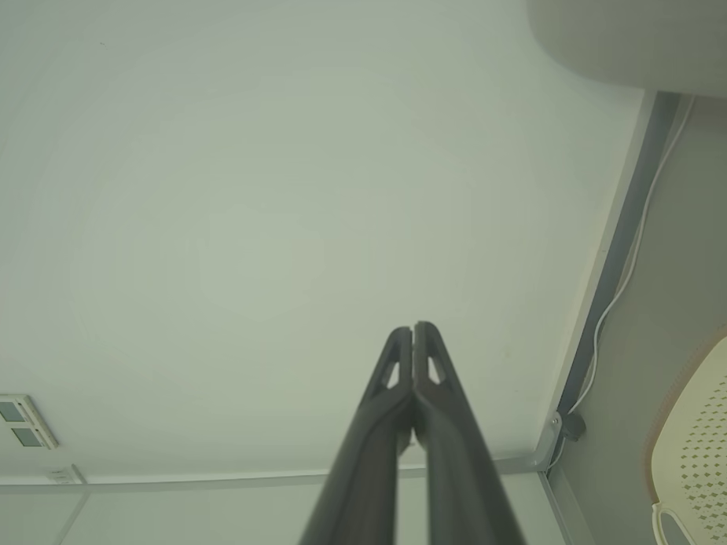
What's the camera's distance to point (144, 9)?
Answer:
0.576 m
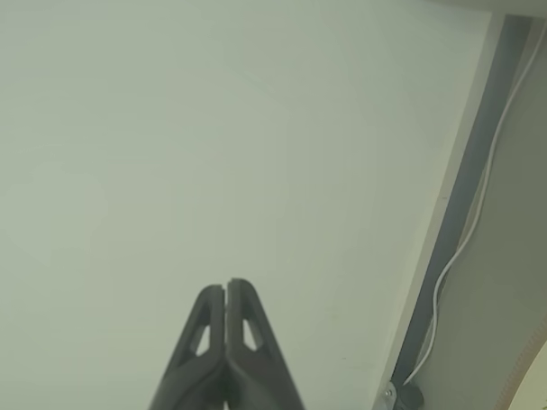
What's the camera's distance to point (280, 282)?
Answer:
0.818 m
